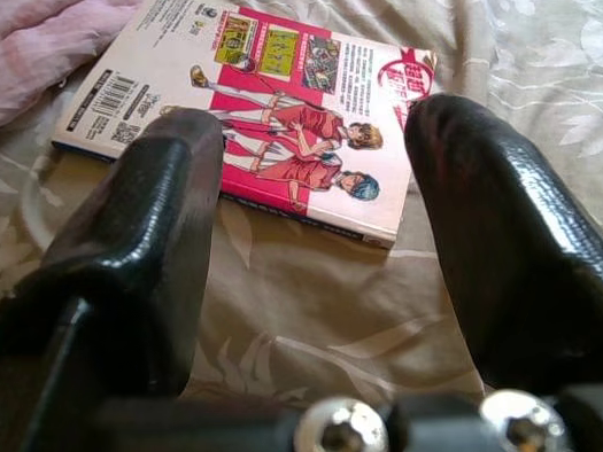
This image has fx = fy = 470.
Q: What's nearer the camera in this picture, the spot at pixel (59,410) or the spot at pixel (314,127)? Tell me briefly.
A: That would be the spot at pixel (59,410).
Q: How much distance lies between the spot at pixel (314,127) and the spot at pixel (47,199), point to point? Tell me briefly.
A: Straight line: 16.4 cm.
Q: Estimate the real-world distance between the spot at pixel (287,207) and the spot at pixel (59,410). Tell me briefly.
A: About 20.4 cm.
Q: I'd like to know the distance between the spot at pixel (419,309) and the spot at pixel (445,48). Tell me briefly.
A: Looks like 20.1 cm.
